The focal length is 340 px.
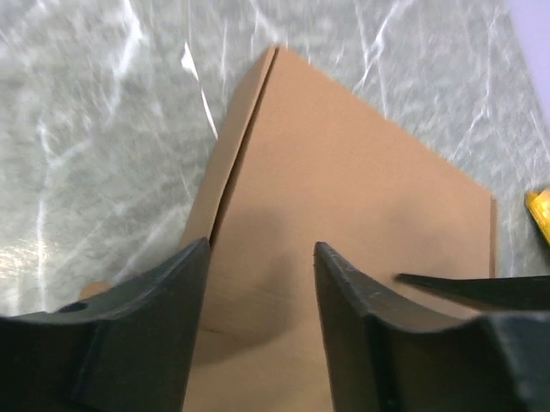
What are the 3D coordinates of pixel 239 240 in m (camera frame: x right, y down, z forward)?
(-0.018, 0.017, 0.177)

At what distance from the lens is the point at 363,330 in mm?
69

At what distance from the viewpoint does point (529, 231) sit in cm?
47.3

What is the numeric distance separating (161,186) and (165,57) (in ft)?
0.322

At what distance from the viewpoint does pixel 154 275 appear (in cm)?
10.0

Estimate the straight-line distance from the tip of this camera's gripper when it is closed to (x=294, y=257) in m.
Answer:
0.047

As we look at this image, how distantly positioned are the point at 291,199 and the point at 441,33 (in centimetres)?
39.9

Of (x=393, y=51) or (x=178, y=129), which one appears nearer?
(x=178, y=129)

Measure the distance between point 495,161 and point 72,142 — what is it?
499 mm

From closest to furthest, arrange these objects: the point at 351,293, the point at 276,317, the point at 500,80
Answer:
the point at 351,293, the point at 276,317, the point at 500,80

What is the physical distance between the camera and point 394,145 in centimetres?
25.2

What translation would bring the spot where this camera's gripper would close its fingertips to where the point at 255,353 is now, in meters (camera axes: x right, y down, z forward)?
(-0.004, 0.059, 0.029)

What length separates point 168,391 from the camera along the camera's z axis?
97 mm

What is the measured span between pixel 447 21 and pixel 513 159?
0.218 metres

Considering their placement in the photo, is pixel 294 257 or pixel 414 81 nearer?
pixel 294 257

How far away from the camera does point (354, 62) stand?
348mm

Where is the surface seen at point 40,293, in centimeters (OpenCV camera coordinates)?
(-13.0, 4.8, 18.6)

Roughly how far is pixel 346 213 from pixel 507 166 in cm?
38.8

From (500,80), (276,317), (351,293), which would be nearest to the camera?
(351,293)

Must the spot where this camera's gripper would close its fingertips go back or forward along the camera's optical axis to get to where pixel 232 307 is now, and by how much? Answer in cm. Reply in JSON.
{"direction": "forward", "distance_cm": 2.1}

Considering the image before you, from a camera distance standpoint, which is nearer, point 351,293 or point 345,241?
point 351,293

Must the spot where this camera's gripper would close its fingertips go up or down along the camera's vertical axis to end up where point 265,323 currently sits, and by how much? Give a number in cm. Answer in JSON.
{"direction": "down", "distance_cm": 4.3}

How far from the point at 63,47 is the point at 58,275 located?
0.144 metres

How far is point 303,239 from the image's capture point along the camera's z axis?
0.197 m

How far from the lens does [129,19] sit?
0.777 ft

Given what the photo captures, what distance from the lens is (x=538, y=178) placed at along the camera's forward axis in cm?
51.6

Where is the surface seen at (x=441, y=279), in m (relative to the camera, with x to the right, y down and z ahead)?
(0.103, 0.044, 0.205)
